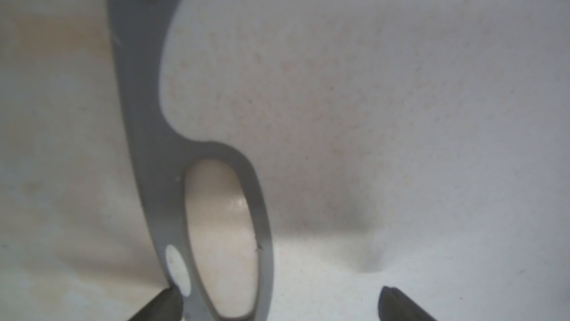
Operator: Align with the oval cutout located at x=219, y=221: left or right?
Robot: Left
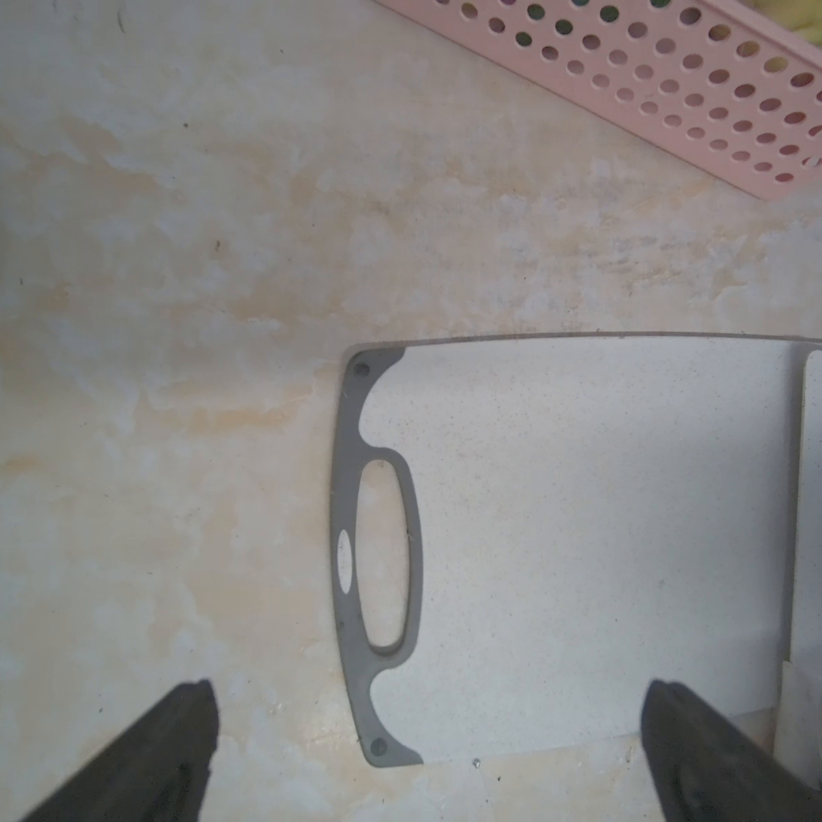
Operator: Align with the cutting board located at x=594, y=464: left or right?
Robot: Right
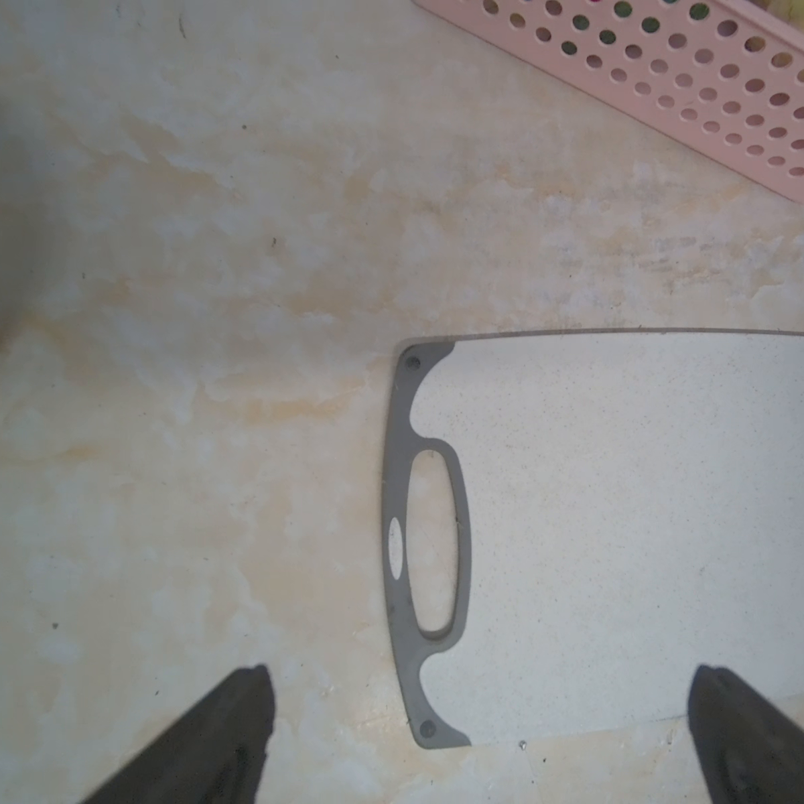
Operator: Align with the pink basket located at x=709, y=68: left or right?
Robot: Right
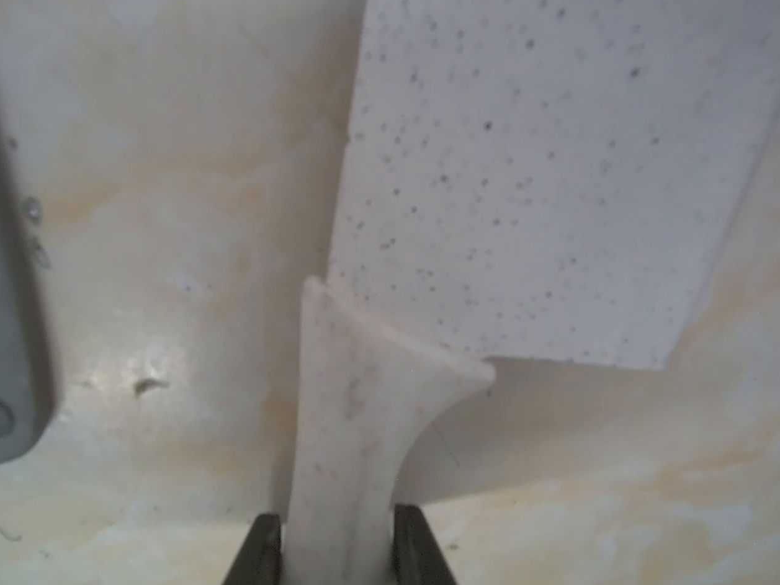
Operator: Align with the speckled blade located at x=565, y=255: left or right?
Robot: Right
